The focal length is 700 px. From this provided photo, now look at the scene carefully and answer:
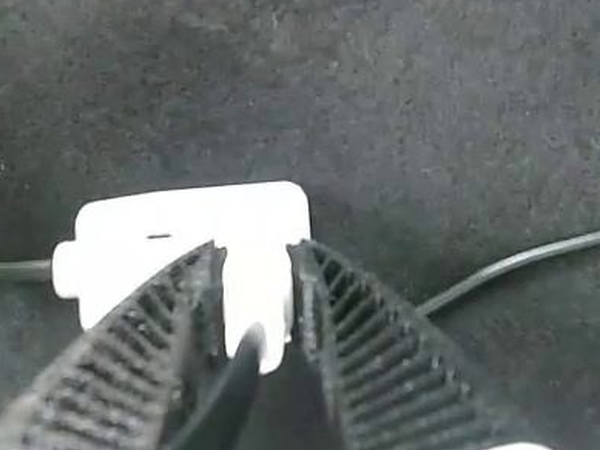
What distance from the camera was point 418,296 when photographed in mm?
158

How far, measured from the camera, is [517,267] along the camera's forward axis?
0.16 m

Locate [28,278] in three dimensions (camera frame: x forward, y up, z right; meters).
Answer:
(0.167, -0.012, -0.064)

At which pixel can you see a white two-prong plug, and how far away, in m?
[262,316], 0.125 m

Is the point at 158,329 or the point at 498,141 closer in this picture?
the point at 158,329

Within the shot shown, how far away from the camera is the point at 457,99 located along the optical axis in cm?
15.7

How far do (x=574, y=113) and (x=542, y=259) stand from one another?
3.4 centimetres

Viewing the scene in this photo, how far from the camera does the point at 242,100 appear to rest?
0.532ft

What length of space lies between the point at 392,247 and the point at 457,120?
0.03 metres

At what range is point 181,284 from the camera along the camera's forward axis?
0.388 ft

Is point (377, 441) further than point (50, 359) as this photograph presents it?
No

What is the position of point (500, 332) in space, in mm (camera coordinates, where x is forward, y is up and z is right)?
(156, -23, 44)

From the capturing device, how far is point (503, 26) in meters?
0.16

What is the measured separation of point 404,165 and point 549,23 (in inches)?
1.81

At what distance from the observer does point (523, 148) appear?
0.512 ft

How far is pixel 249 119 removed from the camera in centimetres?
16.2

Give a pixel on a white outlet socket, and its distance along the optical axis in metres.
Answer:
(185, 231), 0.145 metres

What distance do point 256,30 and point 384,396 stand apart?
0.10 metres

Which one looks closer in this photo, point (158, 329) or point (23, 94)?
point (158, 329)
